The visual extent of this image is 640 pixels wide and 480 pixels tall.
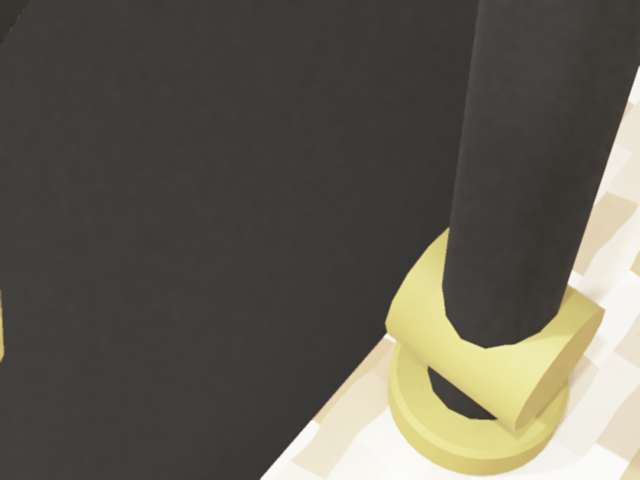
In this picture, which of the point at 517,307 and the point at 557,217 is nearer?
the point at 557,217

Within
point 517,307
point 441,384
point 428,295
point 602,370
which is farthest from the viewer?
point 602,370

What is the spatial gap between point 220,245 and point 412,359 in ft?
3.498

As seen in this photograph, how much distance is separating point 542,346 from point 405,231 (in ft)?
3.862

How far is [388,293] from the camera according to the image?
5.647 feet

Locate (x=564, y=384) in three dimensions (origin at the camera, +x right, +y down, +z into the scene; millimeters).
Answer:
(159, 94, 719)

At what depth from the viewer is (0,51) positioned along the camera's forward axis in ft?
6.564

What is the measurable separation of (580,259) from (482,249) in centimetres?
29.3

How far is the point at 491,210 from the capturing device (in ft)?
1.690

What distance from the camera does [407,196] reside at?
182.8 centimetres

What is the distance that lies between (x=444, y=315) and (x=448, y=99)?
1.355 m

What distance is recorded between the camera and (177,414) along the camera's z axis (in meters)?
1.600

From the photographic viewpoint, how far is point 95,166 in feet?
6.085

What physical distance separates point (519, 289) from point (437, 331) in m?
0.087

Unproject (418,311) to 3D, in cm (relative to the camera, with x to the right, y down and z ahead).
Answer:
(5.7, 4.2, 64.4)

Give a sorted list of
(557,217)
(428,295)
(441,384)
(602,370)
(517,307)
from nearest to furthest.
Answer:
(557,217)
(517,307)
(428,295)
(441,384)
(602,370)

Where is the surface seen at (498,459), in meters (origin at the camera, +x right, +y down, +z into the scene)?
(0.112, 0.138, 0.694)

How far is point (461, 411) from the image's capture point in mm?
701

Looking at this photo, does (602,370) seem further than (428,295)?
Yes

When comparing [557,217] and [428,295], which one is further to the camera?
[428,295]

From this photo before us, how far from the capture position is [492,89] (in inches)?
17.82

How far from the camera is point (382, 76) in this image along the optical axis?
6.493 ft

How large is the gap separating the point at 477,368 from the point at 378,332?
1053mm
